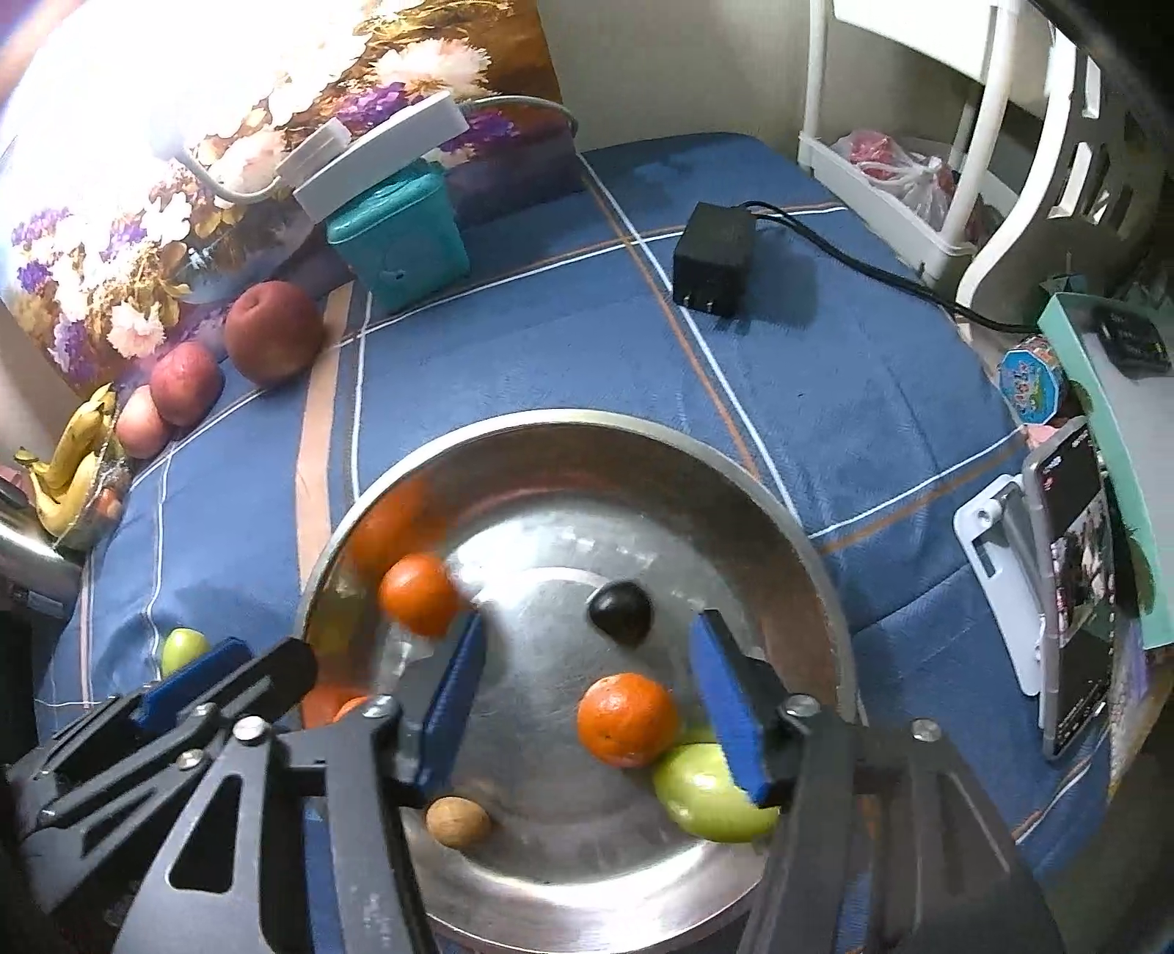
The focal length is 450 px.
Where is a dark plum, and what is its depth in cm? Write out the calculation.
Location: (621, 611)
Edges: (606, 636), (638, 584)
Size in pixels = √((638 − 606)² + (636 − 584)²) = 61 px
Real size ≈ 2.4 cm
Depth = focal length × real size / size in pixels = 450 × 2.4 / 61 = 17.7 cm
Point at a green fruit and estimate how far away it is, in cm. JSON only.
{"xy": [709, 793], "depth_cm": 12.7}
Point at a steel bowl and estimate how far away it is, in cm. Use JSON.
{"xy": [588, 423], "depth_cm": 18.5}
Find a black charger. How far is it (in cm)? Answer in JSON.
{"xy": [716, 257], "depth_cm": 20.4}
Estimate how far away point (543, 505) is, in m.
0.21
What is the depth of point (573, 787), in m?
0.16
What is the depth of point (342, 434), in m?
0.24
